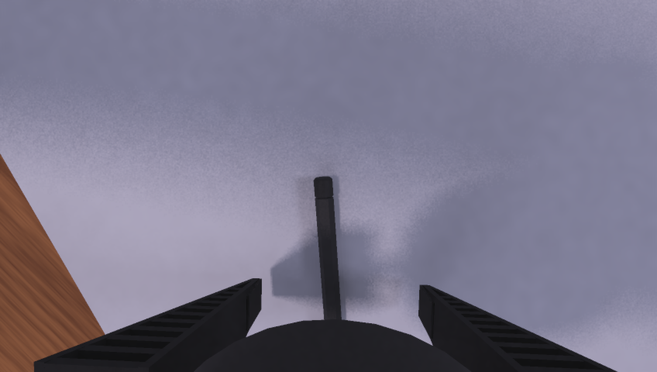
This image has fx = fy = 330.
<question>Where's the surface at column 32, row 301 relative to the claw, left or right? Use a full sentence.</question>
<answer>In this image, the surface at column 32, row 301 sits on the gripper's left.</answer>
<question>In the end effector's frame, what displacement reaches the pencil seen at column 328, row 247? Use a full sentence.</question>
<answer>To touch the pencil seen at column 328, row 247, the robot must shift its gripper 0.5 centimeters left, 2.4 centimeters up and 0.0 centimeters forward.</answer>
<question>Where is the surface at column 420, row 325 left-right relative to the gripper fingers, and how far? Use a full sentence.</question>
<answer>Seen from the wrist camera, the surface at column 420, row 325 is offset from the fingertips by 4.1 centimeters right.</answer>
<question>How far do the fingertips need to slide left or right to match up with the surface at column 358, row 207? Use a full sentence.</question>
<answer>The off-center distance of the surface at column 358, row 207 from the gripper centerline is 0.9 centimeters right.</answer>
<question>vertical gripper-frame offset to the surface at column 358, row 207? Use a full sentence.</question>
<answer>In the wrist camera image, the vertical offset of the surface at column 358, row 207 from the gripper's pointing line is 4.2 centimeters up.</answer>
